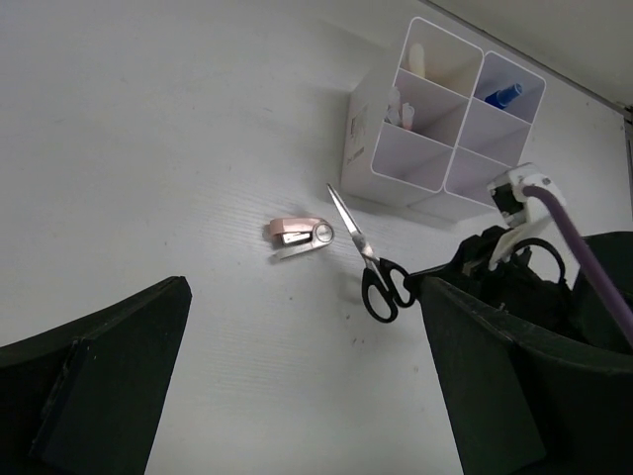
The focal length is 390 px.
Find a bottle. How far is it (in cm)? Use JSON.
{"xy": [501, 98], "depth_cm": 44.2}
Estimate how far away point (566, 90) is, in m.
0.700
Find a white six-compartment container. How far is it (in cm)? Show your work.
Pixel: (433, 168)
Opposite edges: (399, 206), (473, 46)
Apparent size = √((473 - 399)² + (206 - 46)²) = 176 px
Physical size ≈ 18.9 cm
Distance from the camera = focal length · physical size / apparent size = 390 · 18.9 / 176 = 41.9 cm
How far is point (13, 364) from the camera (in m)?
0.068
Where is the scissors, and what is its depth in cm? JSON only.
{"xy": [377, 274], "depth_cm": 40.7}
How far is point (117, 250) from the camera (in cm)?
35.4
